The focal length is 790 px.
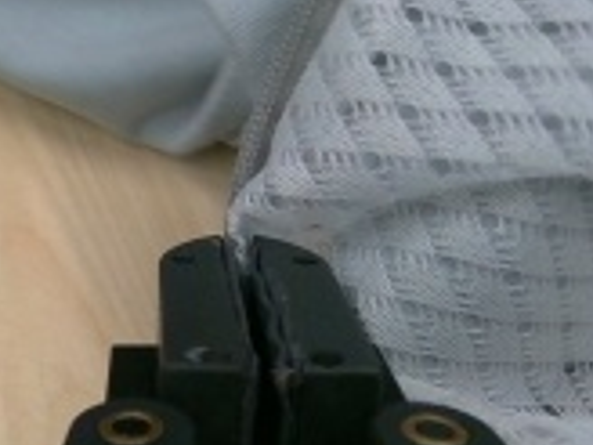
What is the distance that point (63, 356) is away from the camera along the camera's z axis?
15.0 cm

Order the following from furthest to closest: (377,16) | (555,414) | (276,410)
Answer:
(555,414), (377,16), (276,410)

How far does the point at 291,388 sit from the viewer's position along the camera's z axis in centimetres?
7.5

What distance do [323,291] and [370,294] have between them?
0.04m

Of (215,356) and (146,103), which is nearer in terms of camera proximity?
(215,356)

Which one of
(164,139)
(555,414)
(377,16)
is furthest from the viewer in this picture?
(164,139)

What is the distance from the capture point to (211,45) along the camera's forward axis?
156 millimetres

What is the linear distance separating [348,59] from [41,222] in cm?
8.1

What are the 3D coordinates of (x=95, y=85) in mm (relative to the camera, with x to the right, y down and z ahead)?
(-41, -28, 157)

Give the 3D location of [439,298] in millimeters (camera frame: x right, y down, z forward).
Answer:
(22, 12, 132)

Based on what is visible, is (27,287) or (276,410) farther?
(27,287)

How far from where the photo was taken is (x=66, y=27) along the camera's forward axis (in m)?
0.16

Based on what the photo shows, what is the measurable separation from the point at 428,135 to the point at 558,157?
1.11 inches

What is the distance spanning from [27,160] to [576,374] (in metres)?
0.12

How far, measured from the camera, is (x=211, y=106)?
15.8 cm

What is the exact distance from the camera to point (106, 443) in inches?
2.58

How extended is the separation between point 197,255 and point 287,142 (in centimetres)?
2.5

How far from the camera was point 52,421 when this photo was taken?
5.65 inches

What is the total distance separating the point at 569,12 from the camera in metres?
0.14

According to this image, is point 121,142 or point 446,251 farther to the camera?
point 121,142

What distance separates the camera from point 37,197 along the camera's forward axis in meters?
0.17

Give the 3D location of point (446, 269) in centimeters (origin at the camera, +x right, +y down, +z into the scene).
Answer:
(2.3, 0.7, 13.0)
